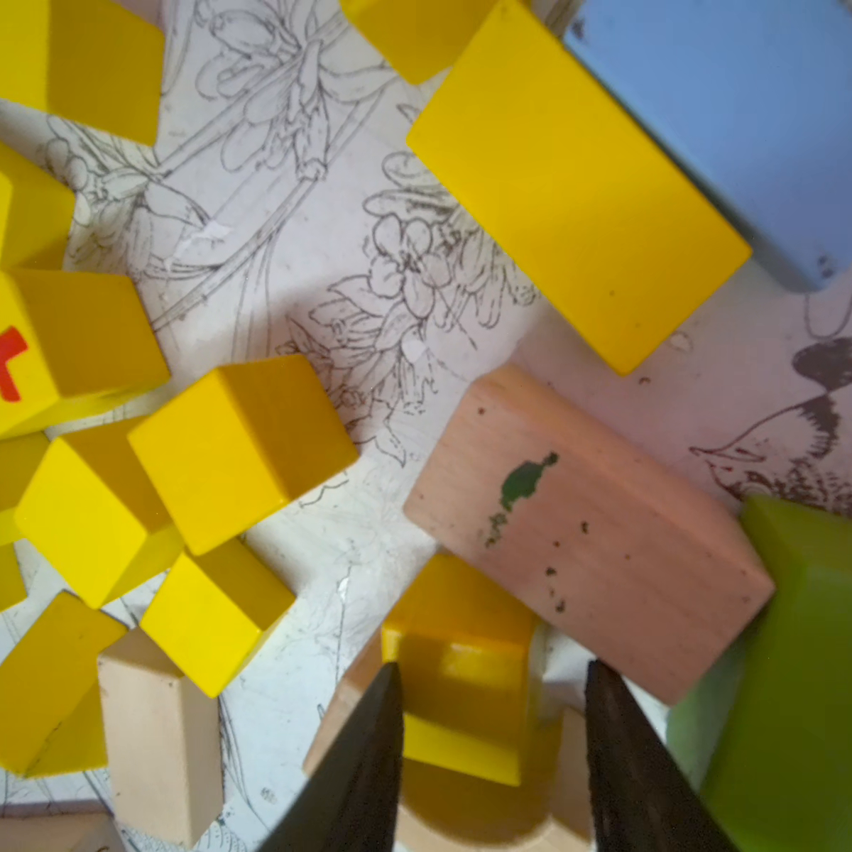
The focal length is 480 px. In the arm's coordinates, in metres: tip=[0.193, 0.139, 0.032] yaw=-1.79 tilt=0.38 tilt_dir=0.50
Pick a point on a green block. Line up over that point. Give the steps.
Green block: pixel (836, 664)
Spot straight below the gripper: (497, 691)
Offset right in the image ~ 0.056 m
Offset up in the image ~ 0.017 m
Image right, in the arm's axes = (cos(yaw), sin(yaw)) = (cos(-1.79), sin(-1.79)) = (-0.217, -0.976)
Image up, in the arm's axes = (-sin(yaw), cos(yaw)) = (0.976, -0.217)
Move = offset right * image right + offset up * image up = 0.056 * (-0.217, -0.976) + 0.017 * (0.976, -0.217) = (0.004, -0.058) m
New position = tip + move = (0.193, 0.139) + (0.004, -0.058) = (0.197, 0.081) m
Length of the move = sqrt(0.004**2 + (-0.058)**2) = 0.058 m
Lined up before the move (within 0.02 m)? 0.058 >= 0.02, so no
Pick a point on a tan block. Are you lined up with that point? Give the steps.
Tan block: pixel (586, 531)
Spot straight below the gripper: (497, 691)
Offset right in the image ~ 0.016 m
Offset up in the image ~ 0.034 m
Image right, in the arm's axes = (cos(yaw), sin(yaw)) = (cos(-1.79), sin(-1.79)) = (-0.217, -0.976)
Image up, in the arm's axes = (-sin(yaw), cos(yaw)) = (0.976, -0.217)
Move = offset right * image right + offset up * image up = 0.016 * (-0.217, -0.976) + 0.034 * (0.976, -0.217) = (0.030, -0.023) m
New position = tip + move = (0.193, 0.139) + (0.030, -0.023) = (0.223, 0.116) m
Length of the move = sqrt(0.030**2 + (-0.023)**2) = 0.038 m
Lined up (within 0.02 m)? 0.038 >= 0.02, so no
